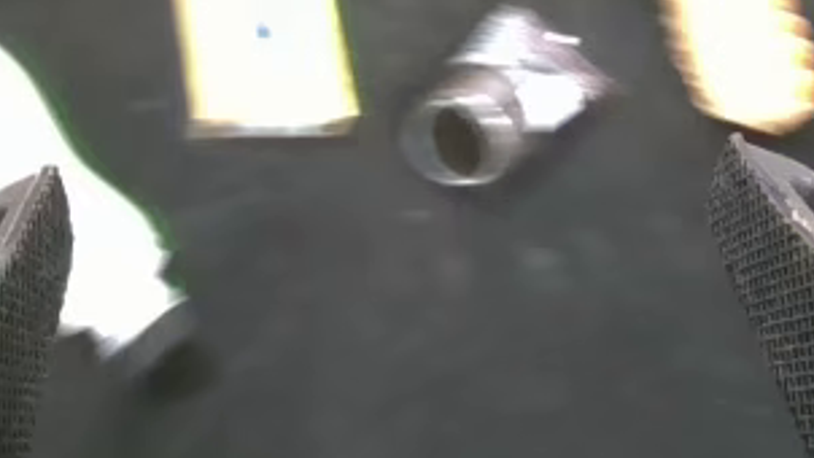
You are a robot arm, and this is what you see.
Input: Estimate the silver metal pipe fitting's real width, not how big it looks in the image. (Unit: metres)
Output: Around 0.05 meters
